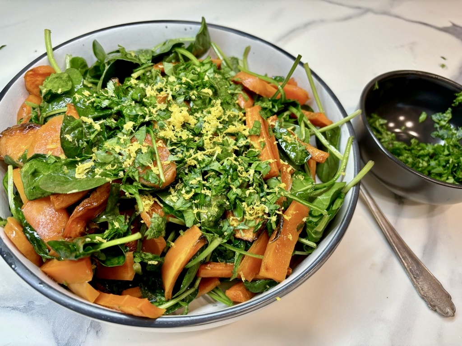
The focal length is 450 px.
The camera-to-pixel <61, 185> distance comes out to 295 millimeters.
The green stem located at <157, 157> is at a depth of 312 millimeters.
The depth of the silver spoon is 384 millimeters.
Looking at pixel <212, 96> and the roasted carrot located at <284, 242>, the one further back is pixel <212, 96>.
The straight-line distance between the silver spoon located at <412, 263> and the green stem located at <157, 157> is 235 millimeters.
